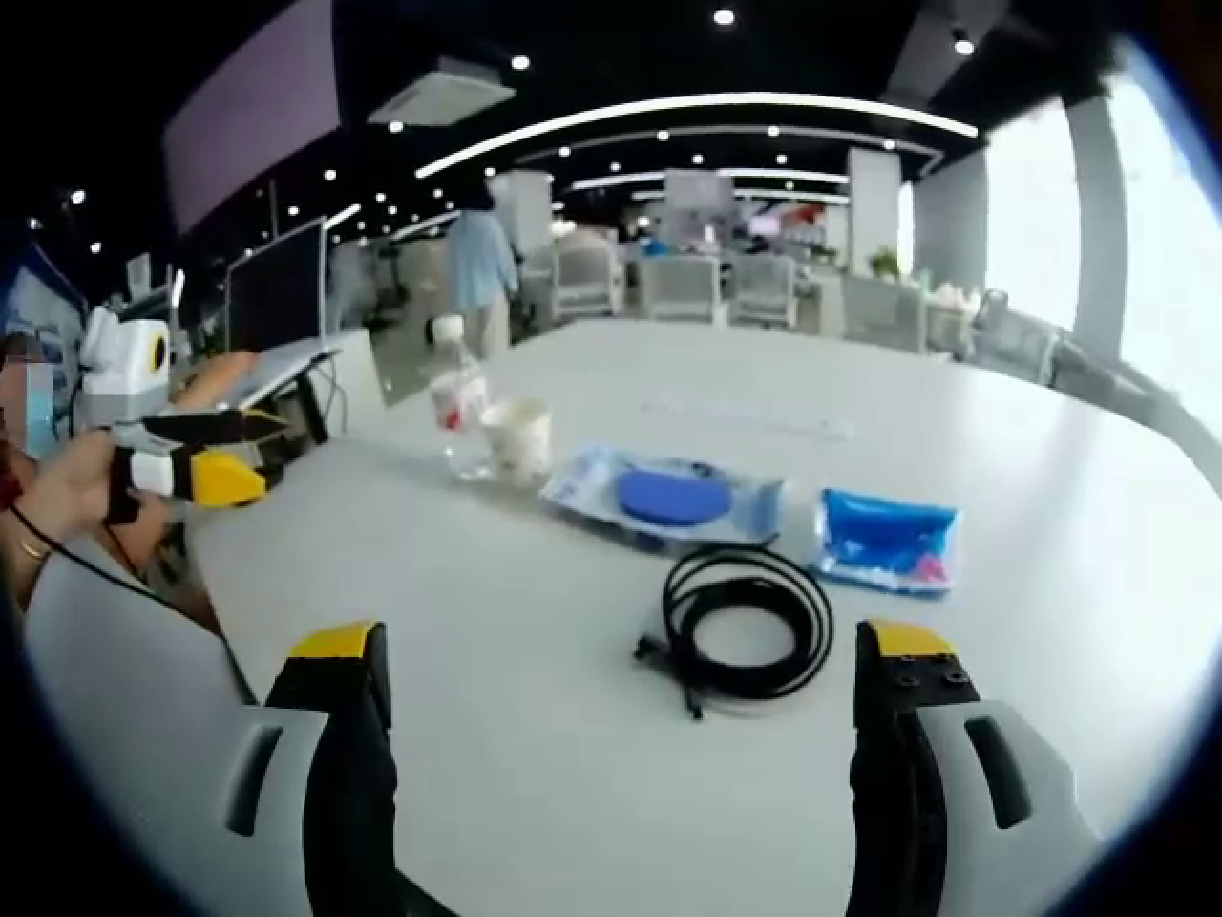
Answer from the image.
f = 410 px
Q1. Which is safer from a crop that removes the bottom part of the photo, the blue packet at pixel (888, 545) or the dark monitor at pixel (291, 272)?
A1. the dark monitor

Q2. After a horizontal mirror of the image, is the bottle at pixel (461, 383) found to the left or right of the blue disc?
A2. right

Q3. Suppose the dark monitor and a cup placed at the exact middle of the image trade positions. Which way does the dark monitor travel, right or left?
A3. right

Q4. If the arm on the image's right takes whichever of the two is further right, which does it take, the bottle at pixel (461, 383) or the blue disc?
A4. the blue disc

Q5. To make the centring error on the blue packet at pixel (888, 545) worse, should the camera be rotated left or right?
A5. left

Q6. If the blue packet at pixel (888, 545) were pushed sideways toward the image's nearest edge, would it go left or right?
A6. right

